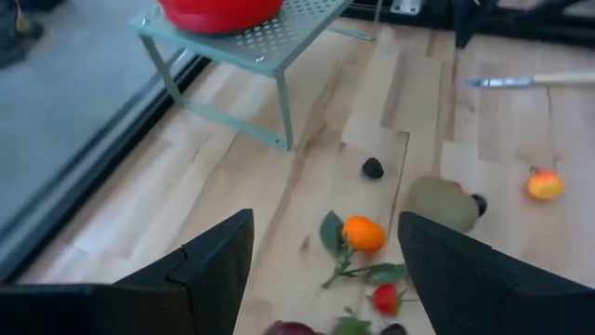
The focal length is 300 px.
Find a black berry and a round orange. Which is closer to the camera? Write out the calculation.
Black berry: pixel (373, 170), depth ≈ 36.1 cm
Round orange: pixel (364, 235), depth ≈ 28.9 cm
Comparison: 28.9 < 36.1
Closer: round orange
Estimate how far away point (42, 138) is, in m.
1.629
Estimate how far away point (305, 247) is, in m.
0.324
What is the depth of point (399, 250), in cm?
31.6
